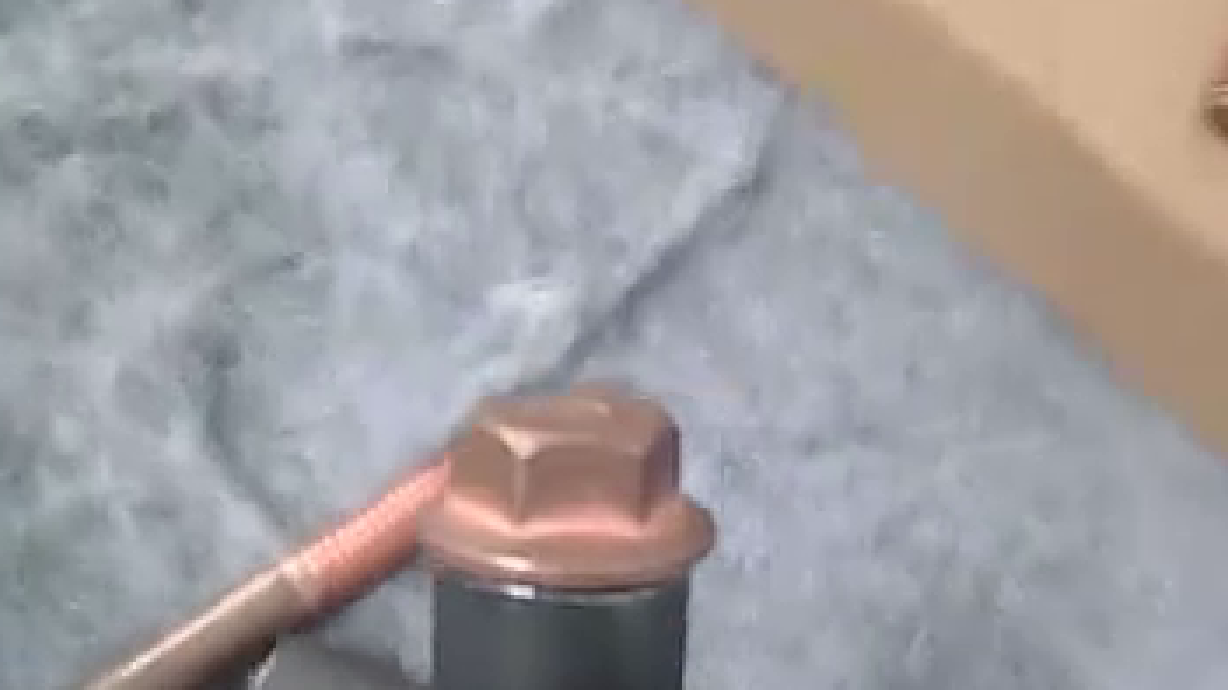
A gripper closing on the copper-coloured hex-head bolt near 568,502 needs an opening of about 0.02 metres.
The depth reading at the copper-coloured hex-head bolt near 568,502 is 0.11 metres.
